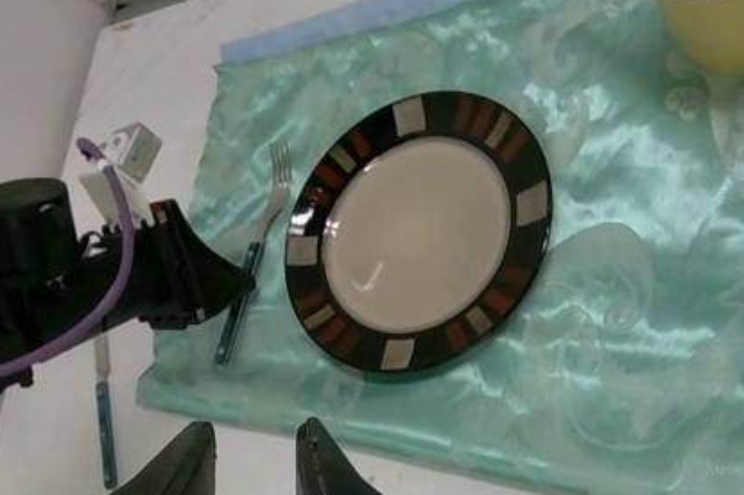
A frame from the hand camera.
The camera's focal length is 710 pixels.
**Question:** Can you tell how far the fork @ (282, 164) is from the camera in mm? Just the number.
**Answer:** 655

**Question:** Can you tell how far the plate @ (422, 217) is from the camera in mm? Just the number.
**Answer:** 544

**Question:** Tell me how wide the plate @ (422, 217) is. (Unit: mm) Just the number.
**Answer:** 220

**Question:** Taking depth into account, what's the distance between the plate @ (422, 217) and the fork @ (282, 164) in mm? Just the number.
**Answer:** 168

